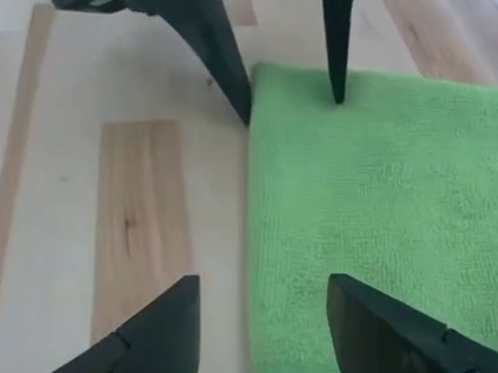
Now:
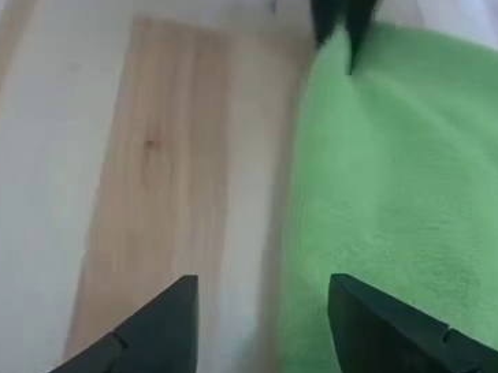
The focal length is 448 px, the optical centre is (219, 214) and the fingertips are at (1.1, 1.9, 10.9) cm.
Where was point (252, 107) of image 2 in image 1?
[204, 177]
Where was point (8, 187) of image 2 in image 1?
[31, 279]
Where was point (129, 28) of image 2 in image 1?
[99, 135]
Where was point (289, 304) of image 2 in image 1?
[254, 326]
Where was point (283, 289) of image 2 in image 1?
[247, 315]
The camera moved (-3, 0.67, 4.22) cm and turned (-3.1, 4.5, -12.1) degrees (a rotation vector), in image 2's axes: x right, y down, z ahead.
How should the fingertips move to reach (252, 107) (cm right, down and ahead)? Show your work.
In image 1: (204, 177)
Lens distortion: small
Corrected for the turn = (204, 177) rotated by (3.1, -4.5, 12.1) degrees = (179, 146)
Parallax in x = 179 - 252 = -73 px
Pixels from centre = 179 - 219 = -40 px
Depth = (focal length × move right - pixels from centre × move ahead) / parallax = (448 × (-3) - (-40) × 4.22) / (-73) = (-1344 - (-168.8)) / (-73) = -1175.2 / (-73) = 16.1 cm
Right of the camera = (x - centre x) × depth / focal length = (252 - 219) × 16.1 / 448 = 1.2 cm
Down from the camera = (y - centre y) × depth / focal length = (107 - 214) × 16.1 / 448 = -3.8 cm
Offset = (right, down, depth) - fingertips = (1.2, -3.8, 16.1) - (1.1, 1.9, 10.9) = (0.1, -5.7, 5.2) cm
If I closed now, would that point be between the fingertips? no
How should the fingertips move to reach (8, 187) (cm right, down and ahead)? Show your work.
In image 1: (31, 279)
Lens distortion: small
Corrected for the turn = (31, 279) rotated by (3.1, -4.5, 12.1) degrees = (-18, 211)
Parallax in x = -18 - 8 = -26 px
Pixels from centre = -18 - 219 = -237 px
Depth = (focal length × move right - pixels from centre × move ahead) / parallax = (448 × (-3) - (-237) × 4.22) / (-26) = (-1344 - (-1000.14)) / (-26) = -343.86 / (-26) = 13.2 cm
Right of the camera = (x - centre x) × depth / focal length = (8 - 219) × 13.2 / 448 = -6.2 cm
Down from the camera = (y - centre y) × depth / focal length = (187 - 214) × 13.2 / 448 = -0.8 cm
Offset = (right, down, depth) - fingertips = (-6.2, -0.8, 13.2) - (1.1, 1.9, 10.9) = (-7.3, -2.7, 2.3) cm
If I closed now, would that point be between the fingertips? no
